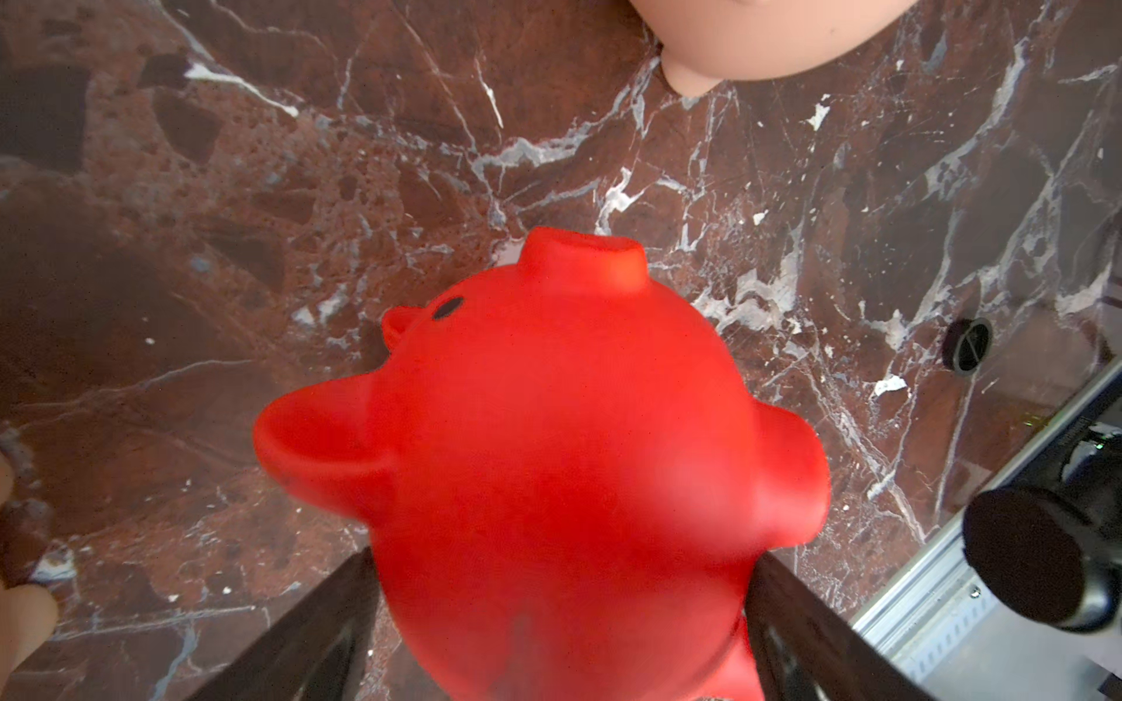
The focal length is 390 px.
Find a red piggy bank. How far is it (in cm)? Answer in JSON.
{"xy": [563, 465], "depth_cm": 6.8}
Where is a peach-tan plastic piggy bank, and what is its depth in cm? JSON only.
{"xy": [738, 40], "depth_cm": 10.4}
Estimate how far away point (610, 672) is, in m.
0.07
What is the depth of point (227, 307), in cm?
12.5
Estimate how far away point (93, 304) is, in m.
0.11
